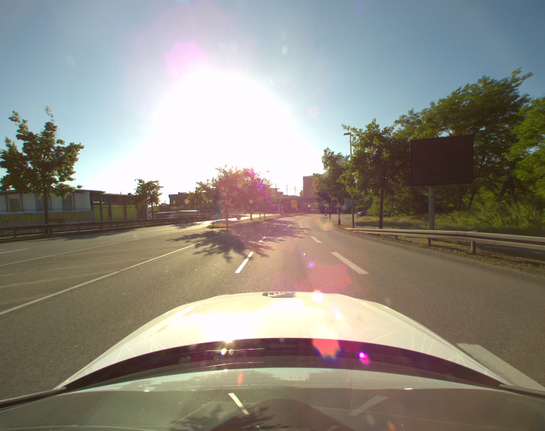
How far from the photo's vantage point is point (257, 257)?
737cm

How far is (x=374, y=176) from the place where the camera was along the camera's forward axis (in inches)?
553

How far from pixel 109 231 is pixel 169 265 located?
1710 centimetres

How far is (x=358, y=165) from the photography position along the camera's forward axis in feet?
40.7

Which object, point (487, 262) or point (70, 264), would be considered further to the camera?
point (70, 264)

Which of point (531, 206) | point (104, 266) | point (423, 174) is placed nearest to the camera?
point (104, 266)

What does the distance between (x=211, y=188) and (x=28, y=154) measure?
14.2 metres

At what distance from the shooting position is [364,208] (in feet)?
221

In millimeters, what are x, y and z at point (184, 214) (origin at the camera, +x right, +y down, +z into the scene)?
(-17902, 78, 39534)

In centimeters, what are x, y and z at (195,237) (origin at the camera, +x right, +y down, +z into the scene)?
(-545, 153, 1378)

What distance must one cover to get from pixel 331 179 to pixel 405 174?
12297mm

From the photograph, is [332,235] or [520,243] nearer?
[520,243]

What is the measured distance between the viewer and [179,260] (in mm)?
6909

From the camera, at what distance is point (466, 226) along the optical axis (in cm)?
1296

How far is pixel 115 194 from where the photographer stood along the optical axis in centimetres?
4316

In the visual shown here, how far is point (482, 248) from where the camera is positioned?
7.54 metres

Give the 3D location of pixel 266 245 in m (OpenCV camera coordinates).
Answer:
(-0.48, 1.53, 9.99)

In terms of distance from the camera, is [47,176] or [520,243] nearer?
[520,243]

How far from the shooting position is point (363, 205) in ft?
223

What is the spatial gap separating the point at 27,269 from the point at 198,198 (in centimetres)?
3305

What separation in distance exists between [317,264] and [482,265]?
4442 mm

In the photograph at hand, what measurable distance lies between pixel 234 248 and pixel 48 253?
7.39 meters

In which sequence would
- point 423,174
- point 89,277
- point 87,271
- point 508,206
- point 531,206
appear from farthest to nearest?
point 508,206
point 531,206
point 423,174
point 87,271
point 89,277
